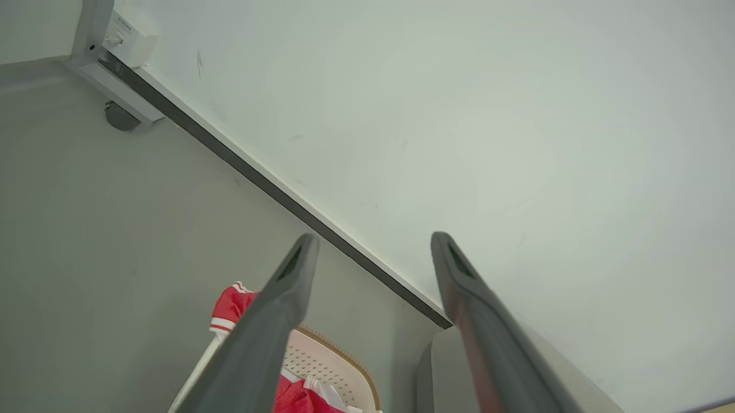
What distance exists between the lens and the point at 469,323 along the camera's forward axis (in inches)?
2.83

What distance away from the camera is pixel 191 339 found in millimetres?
465

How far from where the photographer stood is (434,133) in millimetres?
662

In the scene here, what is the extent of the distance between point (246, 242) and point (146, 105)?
0.364m

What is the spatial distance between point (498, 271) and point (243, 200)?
77.2 cm

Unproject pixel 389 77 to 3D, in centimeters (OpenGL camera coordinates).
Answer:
(4.7, 31.1, -61.0)

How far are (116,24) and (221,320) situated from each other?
0.683 meters

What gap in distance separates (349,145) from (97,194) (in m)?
0.515

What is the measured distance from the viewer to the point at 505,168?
68.8cm

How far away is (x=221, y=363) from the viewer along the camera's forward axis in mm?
61

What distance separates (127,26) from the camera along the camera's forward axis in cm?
56.3

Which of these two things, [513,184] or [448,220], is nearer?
[513,184]

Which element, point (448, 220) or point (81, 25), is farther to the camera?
point (448, 220)

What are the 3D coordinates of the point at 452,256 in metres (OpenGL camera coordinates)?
(0.027, -0.012, -0.091)

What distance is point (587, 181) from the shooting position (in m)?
0.677

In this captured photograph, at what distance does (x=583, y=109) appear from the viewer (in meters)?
0.595

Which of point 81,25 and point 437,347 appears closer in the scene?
point 81,25
